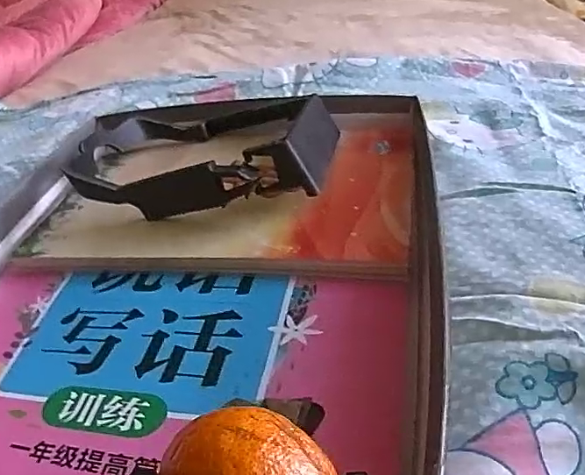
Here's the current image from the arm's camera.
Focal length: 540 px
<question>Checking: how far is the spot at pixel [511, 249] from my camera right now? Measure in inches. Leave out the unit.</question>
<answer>9.3</answer>
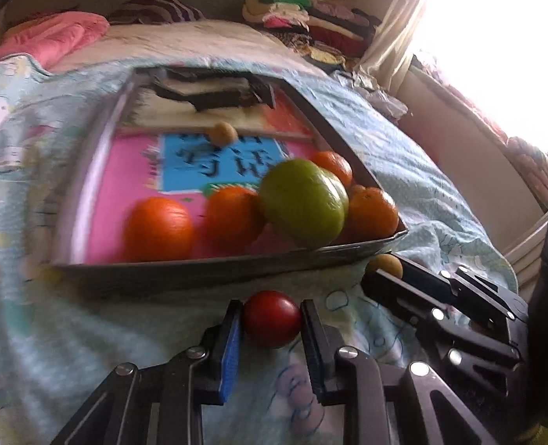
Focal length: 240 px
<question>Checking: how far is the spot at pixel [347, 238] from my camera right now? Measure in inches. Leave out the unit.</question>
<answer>6.5</answer>
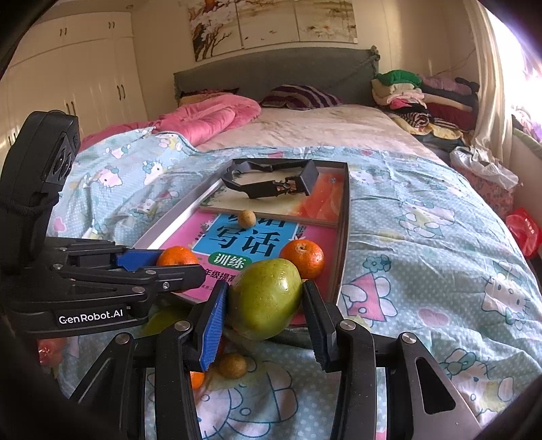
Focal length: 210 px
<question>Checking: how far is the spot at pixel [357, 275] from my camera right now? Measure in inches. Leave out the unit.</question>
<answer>7.4</answer>
